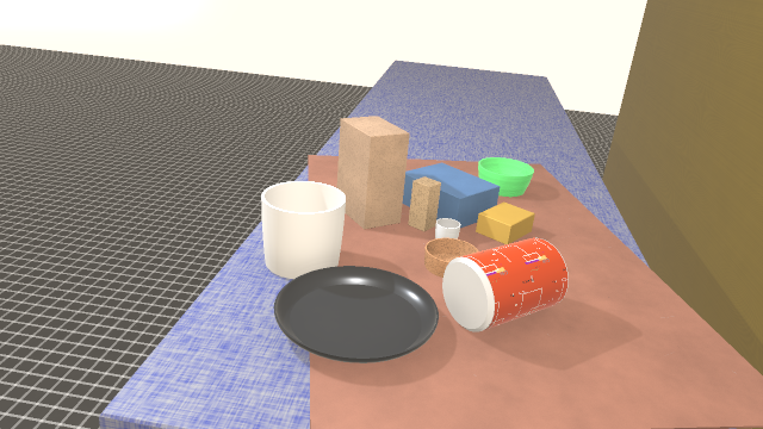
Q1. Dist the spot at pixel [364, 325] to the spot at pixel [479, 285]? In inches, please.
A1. 5 inches

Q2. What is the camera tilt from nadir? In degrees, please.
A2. 66°

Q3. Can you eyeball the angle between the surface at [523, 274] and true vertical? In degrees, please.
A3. 44°

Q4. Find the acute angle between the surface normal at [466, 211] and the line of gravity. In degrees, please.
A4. 90°

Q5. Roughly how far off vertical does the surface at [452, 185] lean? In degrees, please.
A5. 90°

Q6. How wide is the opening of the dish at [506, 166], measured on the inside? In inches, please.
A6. 3 inches

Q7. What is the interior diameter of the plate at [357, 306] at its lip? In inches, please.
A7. 6 inches

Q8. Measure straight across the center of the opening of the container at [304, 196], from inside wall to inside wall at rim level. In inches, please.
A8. 3 inches

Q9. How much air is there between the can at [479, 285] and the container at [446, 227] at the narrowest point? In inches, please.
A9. 4 inches

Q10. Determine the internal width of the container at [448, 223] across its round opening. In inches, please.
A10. 1 inch

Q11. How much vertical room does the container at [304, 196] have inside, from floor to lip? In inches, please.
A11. 3 inches

